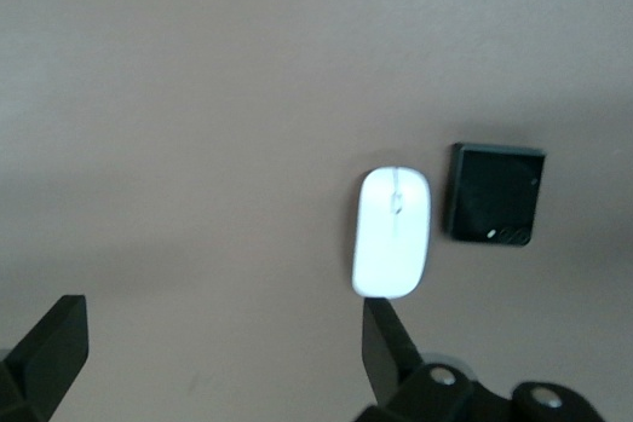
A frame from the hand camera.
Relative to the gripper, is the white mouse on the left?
No.

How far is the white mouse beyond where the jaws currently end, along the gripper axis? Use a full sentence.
The fingertips would draw level with the white mouse after a forward move of 8.4 in.

